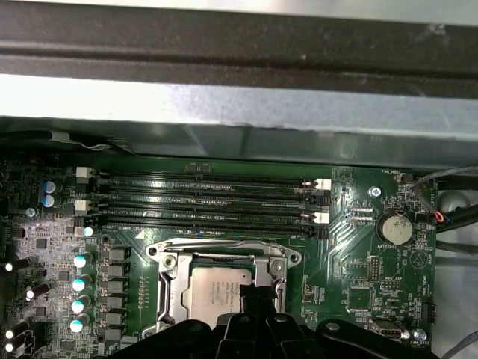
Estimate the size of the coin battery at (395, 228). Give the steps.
Actual span ≈ 2.3 cm
Edge pixels: (382, 215), (408, 241)
Span in pixels = √((408 - 382)² + (241 - 215)²) = 37 px
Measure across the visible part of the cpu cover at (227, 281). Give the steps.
Actual span ≈ 8.3 cm
Edge pixels: (158, 285), (286, 279)
Span in pixels = √((286 - 158)² + (285 - 279)²) = 128 px
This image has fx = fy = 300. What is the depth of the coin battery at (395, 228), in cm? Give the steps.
Distance = focal length × actual span / span in pixels = 300 × 2.3 / 37 = 18.6 cm
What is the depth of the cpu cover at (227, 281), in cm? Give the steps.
Distance = focal length × actual span / span in pixels = 300 × 8.3 / 128 = 19.5 cm
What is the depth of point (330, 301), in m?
0.20
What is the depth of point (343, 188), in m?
0.20
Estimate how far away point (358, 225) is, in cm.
19.8
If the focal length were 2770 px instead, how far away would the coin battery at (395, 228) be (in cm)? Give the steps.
Distance = focal length × actual span / span in pixels = 2770 × 2.3 / 37 = 172.2 cm
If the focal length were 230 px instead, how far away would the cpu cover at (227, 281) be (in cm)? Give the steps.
Distance = focal length × actual span / span in pixels = 230 × 8.3 / 128 = 14.9 cm
